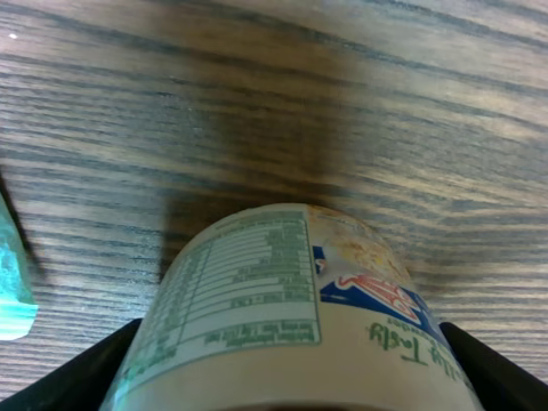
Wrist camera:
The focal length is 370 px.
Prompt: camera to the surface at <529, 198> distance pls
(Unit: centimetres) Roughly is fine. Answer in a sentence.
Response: From the lens, the surface at <529, 198> is about 9 centimetres away.

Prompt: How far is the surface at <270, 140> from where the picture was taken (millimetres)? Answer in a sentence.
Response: The camera is separated from the surface at <270, 140> by 87 millimetres.

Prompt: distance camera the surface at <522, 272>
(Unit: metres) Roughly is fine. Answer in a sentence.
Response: Measured from the camera, the surface at <522, 272> is 0.10 metres away.

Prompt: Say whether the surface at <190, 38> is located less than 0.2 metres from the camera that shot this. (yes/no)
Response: Yes.

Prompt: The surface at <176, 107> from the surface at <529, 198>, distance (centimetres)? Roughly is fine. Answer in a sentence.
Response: A straight line from the surface at <176, 107> to the surface at <529, 198> would be 9 centimetres long.

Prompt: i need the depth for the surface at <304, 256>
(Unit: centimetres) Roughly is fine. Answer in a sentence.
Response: The camera is separated from the surface at <304, 256> by 7 centimetres.

